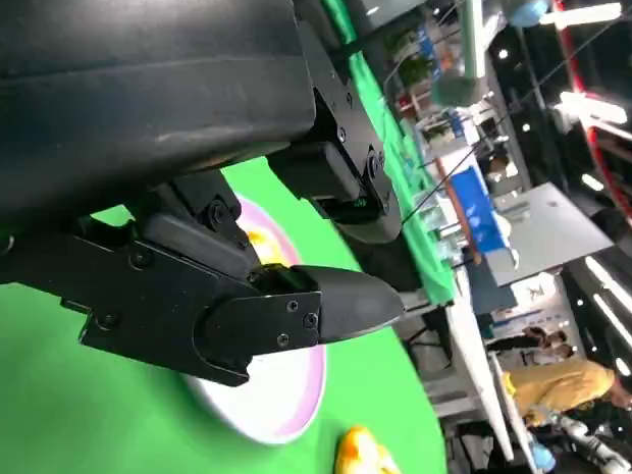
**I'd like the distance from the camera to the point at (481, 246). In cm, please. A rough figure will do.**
108

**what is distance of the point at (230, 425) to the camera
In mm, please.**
239

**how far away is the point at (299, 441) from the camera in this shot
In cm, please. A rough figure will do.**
33

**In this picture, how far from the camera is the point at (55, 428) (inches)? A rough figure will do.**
7

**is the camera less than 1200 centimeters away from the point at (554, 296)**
yes

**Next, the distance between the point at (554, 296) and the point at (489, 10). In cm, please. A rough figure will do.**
477

